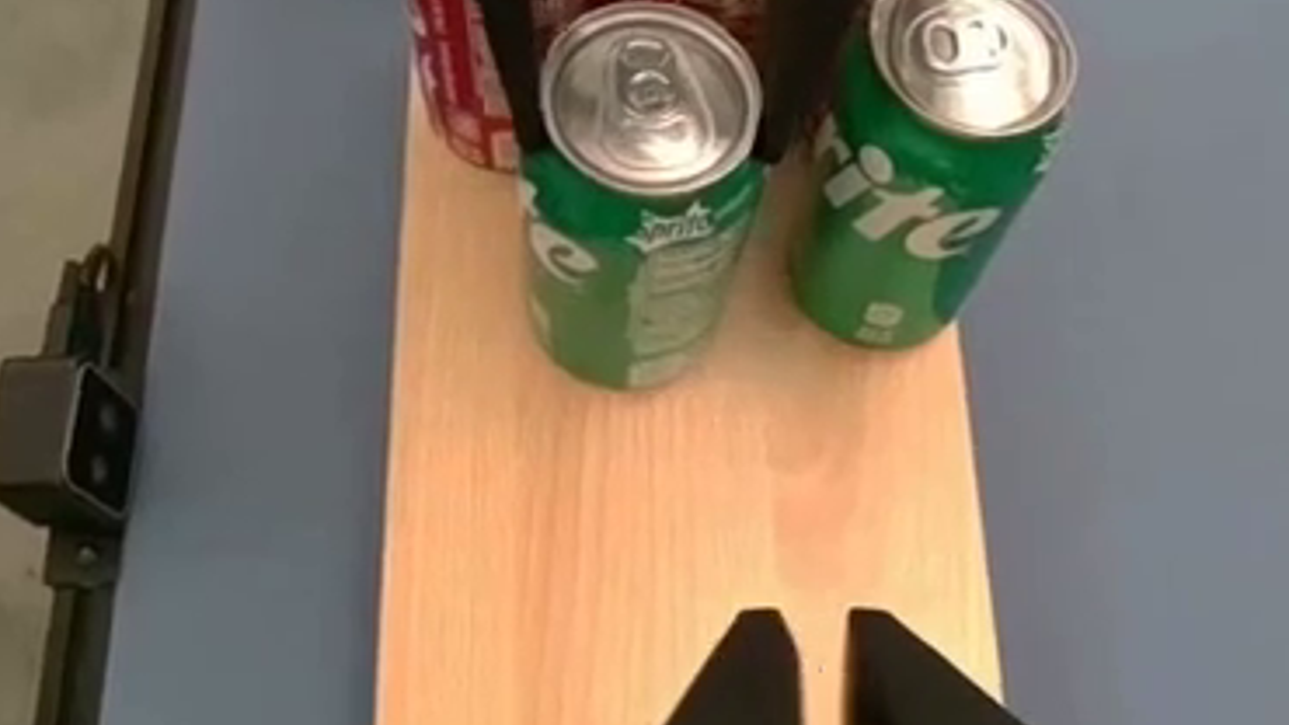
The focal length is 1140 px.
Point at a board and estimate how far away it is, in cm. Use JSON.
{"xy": [604, 517], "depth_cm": 36.7}
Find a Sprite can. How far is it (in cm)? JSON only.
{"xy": [642, 189], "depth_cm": 26.4}
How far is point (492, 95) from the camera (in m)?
0.36
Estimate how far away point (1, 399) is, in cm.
35.0
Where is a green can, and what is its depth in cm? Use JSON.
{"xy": [959, 74], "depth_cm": 28.8}
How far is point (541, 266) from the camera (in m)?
0.31
